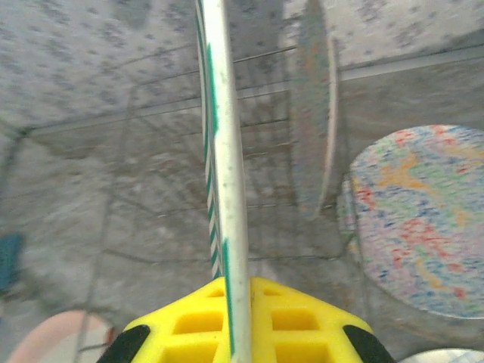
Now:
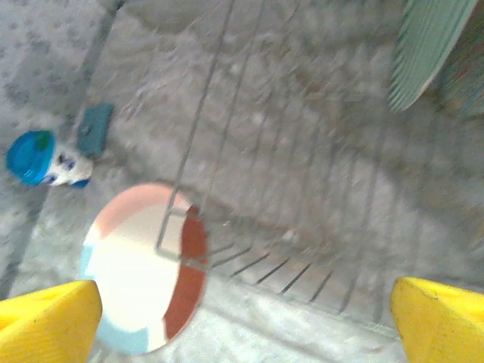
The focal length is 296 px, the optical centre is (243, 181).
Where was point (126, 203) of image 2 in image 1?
[40, 337]
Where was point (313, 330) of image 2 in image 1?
out of view
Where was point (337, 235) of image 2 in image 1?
hidden
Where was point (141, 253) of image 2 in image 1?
out of view
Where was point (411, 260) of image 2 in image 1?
hidden
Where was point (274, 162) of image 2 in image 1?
[181, 269]
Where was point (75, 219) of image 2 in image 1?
out of view
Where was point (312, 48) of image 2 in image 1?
[200, 164]
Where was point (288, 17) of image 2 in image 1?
[178, 140]
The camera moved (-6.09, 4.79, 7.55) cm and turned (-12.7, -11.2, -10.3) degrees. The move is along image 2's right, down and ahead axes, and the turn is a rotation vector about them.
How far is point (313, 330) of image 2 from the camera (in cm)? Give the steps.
In image 1: out of view, so can't triangulate
Depth by eye: about 33.9 cm
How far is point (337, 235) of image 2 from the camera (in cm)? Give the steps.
In image 1: hidden, so can't triangulate
Depth by eye: about 35.5 cm
